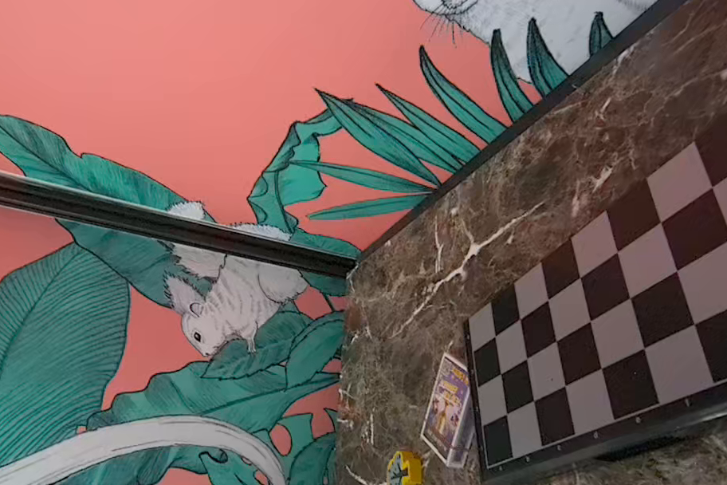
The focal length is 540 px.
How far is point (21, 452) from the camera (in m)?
0.732
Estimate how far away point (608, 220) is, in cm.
35.8
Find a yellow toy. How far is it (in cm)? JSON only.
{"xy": [406, 479], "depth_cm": 58.4}
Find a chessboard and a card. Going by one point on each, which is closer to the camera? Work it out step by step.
Chessboard: at (670, 317), depth ≈ 30.6 cm
Card: at (446, 408), depth ≈ 52.5 cm
Comparison: 30.6 < 52.5
Closer to the camera: chessboard
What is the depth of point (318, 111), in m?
0.588
